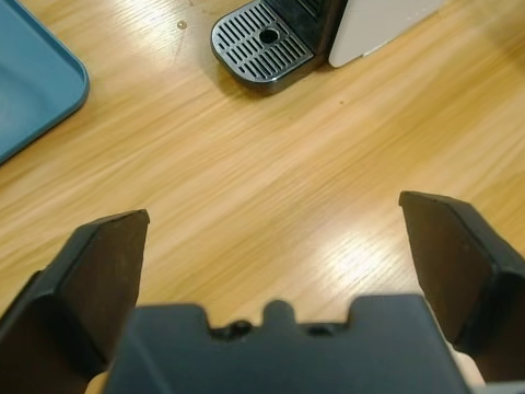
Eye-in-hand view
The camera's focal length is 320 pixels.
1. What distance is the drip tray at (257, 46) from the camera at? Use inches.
12.0 inches
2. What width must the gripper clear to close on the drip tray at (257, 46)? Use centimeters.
8.2 centimeters
